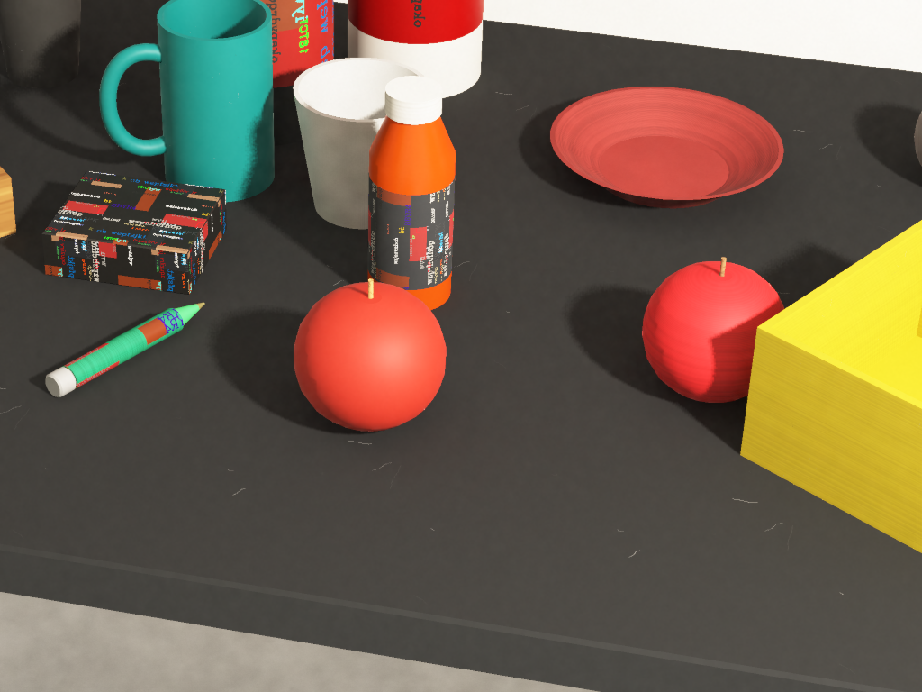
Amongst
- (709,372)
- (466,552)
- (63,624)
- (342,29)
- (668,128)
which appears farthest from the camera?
(63,624)

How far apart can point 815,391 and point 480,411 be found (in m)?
0.177

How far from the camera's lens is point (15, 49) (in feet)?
4.476

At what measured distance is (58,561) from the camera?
1.002m

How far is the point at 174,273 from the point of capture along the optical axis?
1180 mm

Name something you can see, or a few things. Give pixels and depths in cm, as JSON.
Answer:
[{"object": "bottle", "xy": [412, 193], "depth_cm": 113.6}, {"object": "box", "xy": [135, 232], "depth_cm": 118.6}]

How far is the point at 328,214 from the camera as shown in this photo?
4.106 ft

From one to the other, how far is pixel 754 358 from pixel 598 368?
0.116 m

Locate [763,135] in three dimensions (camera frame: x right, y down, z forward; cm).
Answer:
(18.6, -12.9, 131.9)

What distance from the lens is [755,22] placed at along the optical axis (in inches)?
64.23

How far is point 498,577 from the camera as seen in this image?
998 mm

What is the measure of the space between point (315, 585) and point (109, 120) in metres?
0.379

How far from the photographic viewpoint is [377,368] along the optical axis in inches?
41.09

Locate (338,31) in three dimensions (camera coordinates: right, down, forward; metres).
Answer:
(-0.083, -0.213, 1.461)

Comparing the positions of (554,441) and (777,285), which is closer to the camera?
(554,441)

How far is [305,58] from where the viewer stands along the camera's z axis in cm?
130.5

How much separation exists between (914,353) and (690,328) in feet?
0.498
